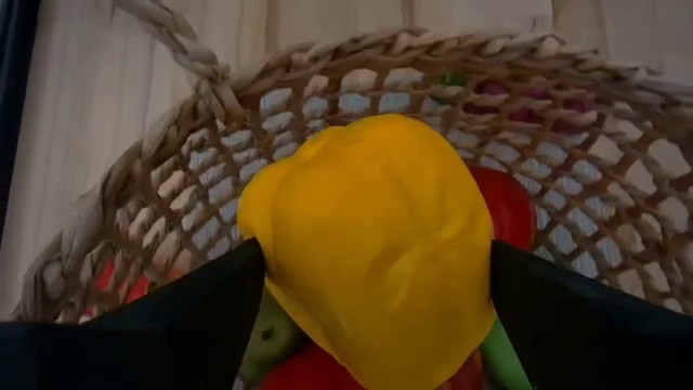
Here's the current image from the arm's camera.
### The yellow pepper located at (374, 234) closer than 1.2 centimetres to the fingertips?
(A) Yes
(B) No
B

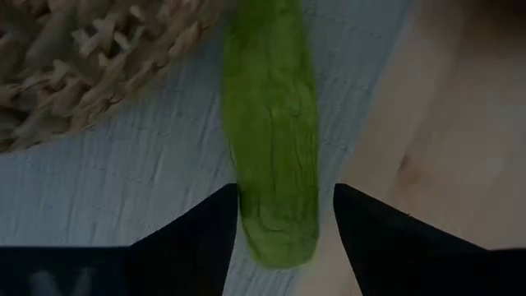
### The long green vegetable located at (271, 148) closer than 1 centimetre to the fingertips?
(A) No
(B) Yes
A

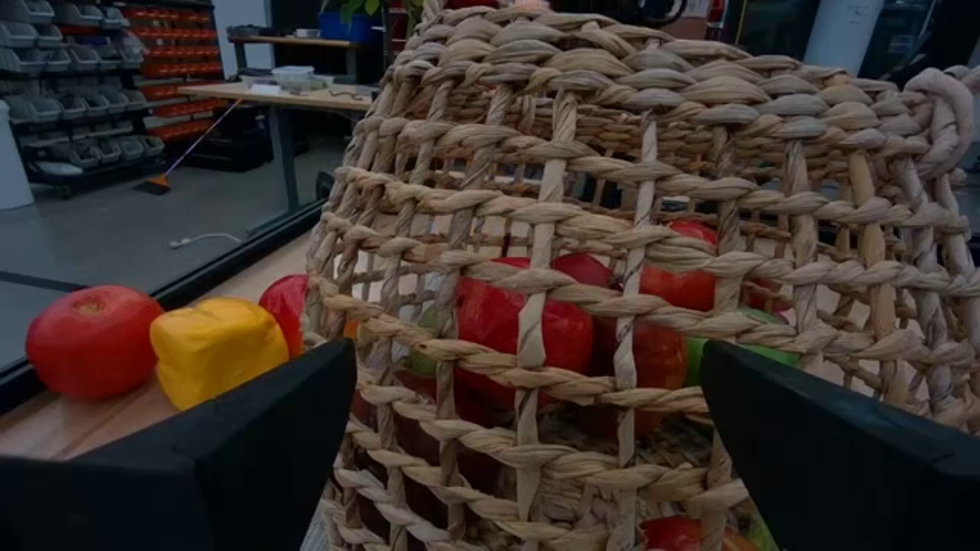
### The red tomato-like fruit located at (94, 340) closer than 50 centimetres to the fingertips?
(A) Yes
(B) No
A

